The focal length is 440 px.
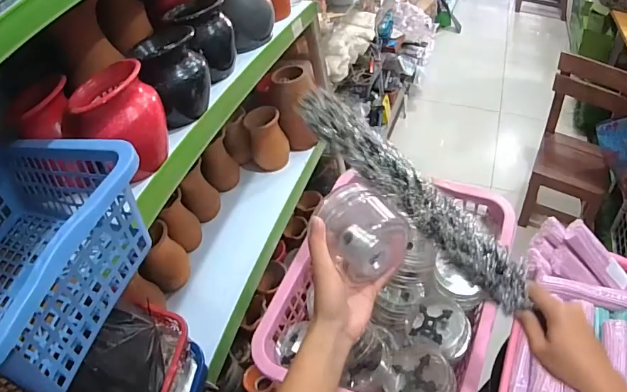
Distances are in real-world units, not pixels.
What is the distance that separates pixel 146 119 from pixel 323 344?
0.413m

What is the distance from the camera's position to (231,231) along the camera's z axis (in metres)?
1.112

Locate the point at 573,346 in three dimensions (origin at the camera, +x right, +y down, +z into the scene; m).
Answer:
(0.238, 0.138, 0.332)

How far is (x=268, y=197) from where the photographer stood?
3.908 ft

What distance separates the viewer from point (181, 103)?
0.706 meters

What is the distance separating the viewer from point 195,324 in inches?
36.06

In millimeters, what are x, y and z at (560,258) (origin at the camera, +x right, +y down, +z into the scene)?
(411, 100, 641)

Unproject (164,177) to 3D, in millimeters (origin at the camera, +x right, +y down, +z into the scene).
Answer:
(-241, -32, 673)

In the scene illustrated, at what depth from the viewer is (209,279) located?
1.009 meters

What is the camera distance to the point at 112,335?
0.615 m

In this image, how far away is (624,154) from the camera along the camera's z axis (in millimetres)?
1151

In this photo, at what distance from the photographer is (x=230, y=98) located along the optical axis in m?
0.810

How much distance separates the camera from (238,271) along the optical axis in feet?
3.323

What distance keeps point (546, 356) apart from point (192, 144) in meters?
0.619
